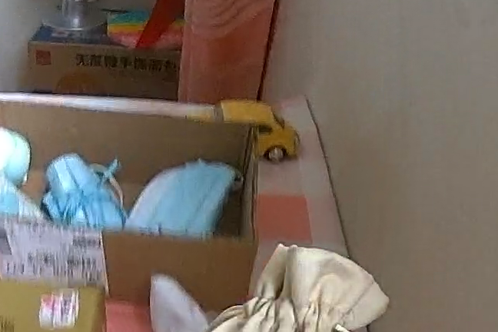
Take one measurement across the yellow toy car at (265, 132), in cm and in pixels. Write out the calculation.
Actual span ≈ 7.8 cm
Opposite edges: (229, 99), (292, 157)
Apparent span = √((292 − 229)² + (157 − 99)²) = 86 px
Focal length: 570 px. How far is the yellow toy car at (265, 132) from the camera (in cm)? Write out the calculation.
Distance from the camera = focal length × actual span ÷ apparent span = 570 × 7.8 ÷ 86 = 51.7 cm
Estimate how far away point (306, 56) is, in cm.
66.5
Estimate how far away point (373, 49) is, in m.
0.422
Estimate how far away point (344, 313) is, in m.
0.144
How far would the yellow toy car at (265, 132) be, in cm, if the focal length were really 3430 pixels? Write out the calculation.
Distance from the camera = focal length × actual span ÷ apparent span = 3430 × 7.8 ÷ 86 = 311.1 cm
